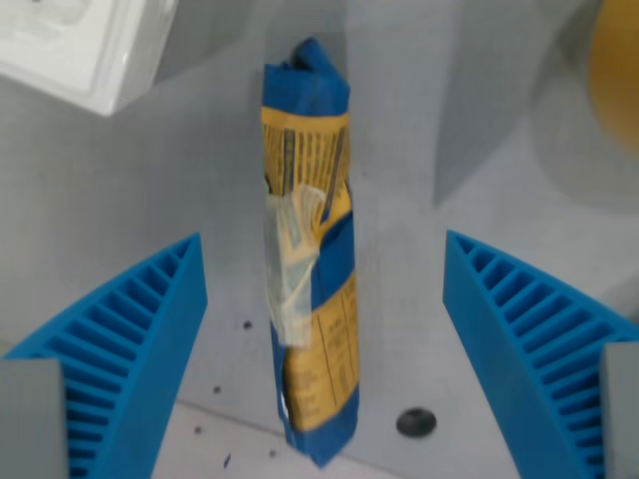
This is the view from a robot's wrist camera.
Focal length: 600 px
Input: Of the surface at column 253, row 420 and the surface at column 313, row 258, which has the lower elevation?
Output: the surface at column 253, row 420
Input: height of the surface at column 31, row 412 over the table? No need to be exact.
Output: roughly 140 mm
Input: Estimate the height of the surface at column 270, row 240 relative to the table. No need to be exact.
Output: roughly 30 mm
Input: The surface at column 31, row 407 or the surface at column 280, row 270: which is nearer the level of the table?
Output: the surface at column 280, row 270
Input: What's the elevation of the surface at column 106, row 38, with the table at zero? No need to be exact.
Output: roughly 46 mm
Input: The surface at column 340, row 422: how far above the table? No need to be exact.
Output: roughly 29 mm
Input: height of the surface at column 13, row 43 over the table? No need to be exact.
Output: roughly 46 mm
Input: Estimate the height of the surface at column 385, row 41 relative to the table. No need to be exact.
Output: roughly 0 mm
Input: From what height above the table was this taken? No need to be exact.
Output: roughly 208 mm
